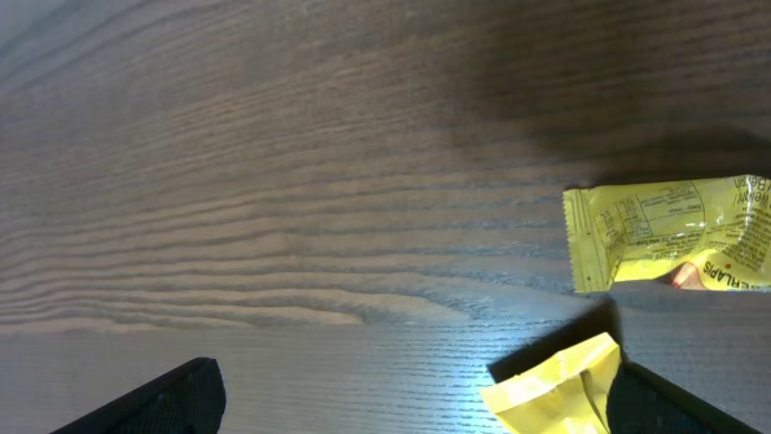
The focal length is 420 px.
<question>Is the yellow packet at 734,227 within a radius of 20 cm around the gripper fingertips? Yes or no?</question>
<answer>Yes</answer>
